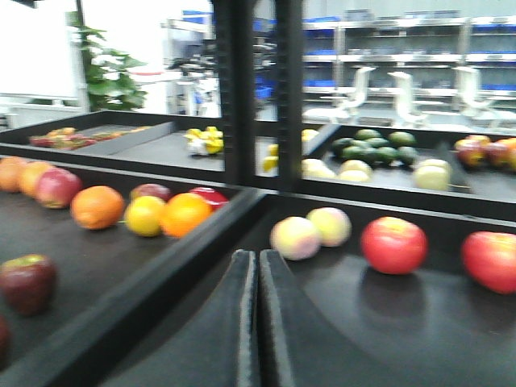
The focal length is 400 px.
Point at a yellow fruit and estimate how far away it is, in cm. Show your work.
Location: (146, 216)
Edge pixels: (140, 236), (147, 196)
Size in the image = √((147 - 140)² + (236 - 196)²) = 41 px
Real size ≈ 7.9 cm
Distance = focal length · real size / size in the image = 400 · 7.9 / 41 = 77.1 cm
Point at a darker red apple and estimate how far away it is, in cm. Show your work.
Location: (27, 282)
Edge pixels: (29, 255), (29, 315)
Size in the image = 315 - 255 = 60 px
Real size ≈ 8.3 cm
Distance = focal length · real size / size in the image = 400 · 8.3 / 60 = 55.3 cm
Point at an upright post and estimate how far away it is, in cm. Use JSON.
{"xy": [237, 89], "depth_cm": 86.4}
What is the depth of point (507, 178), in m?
1.146
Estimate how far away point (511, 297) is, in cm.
61.8
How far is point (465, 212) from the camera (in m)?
0.818
